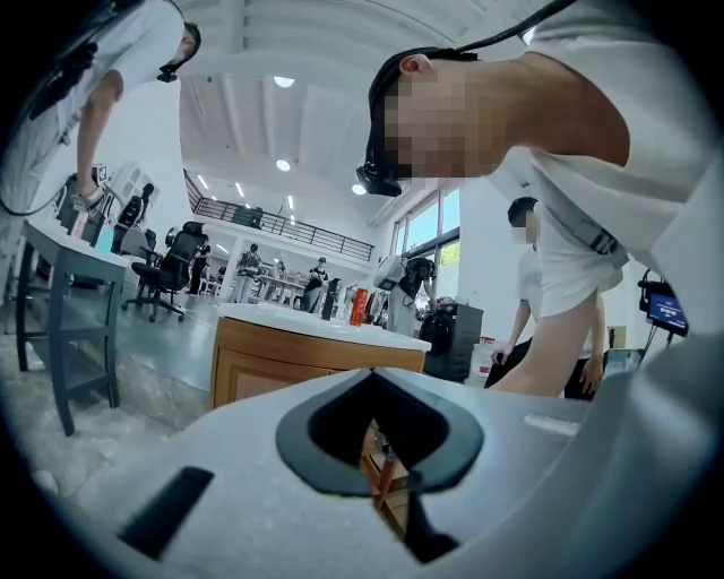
Locate a cabinet and estimate the distance from the camera (feet). If something is missing from the image, reply 'NOT_FOUND'.
column 306, row 351, 1.3 feet

Is the distance from the camera to the point at column 356, row 186 smaller than the distance from the camera to the point at column 468, row 230?
No

